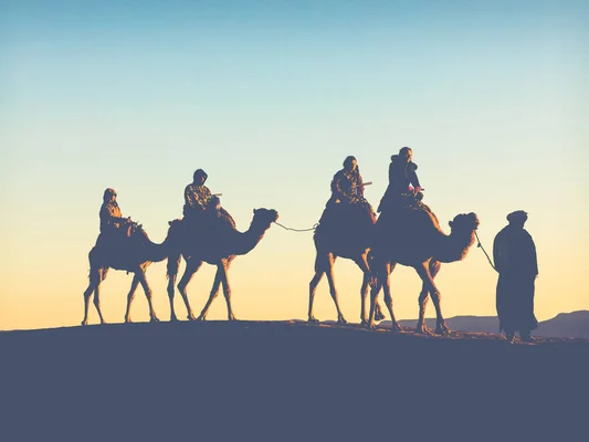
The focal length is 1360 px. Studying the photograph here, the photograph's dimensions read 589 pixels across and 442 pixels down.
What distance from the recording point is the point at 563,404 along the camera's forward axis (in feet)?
87.0

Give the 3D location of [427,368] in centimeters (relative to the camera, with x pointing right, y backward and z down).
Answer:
(270, -2757, 300)

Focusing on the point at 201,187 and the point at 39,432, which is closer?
the point at 39,432

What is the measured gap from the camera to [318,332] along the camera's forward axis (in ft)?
96.5

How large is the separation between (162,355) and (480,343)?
6.83 m

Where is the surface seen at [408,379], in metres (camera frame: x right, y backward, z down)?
(2.28, -27.20, 3.18)

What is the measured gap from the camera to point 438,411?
86.1ft

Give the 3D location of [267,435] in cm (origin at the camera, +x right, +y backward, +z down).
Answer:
(-50, -2579, 409)

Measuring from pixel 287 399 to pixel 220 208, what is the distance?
839 centimetres

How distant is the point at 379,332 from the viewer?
1178 inches

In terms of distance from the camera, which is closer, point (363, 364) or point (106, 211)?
point (363, 364)

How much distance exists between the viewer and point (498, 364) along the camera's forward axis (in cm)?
2782

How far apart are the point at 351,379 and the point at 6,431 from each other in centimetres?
713

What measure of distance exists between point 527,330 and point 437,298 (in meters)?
2.11

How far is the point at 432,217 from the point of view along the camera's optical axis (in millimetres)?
31030

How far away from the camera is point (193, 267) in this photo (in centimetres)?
3458

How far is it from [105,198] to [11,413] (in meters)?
8.95

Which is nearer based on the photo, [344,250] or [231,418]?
[231,418]

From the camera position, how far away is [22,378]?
1160 inches

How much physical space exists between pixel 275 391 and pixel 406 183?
6705 mm

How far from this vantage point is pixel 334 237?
32567 mm
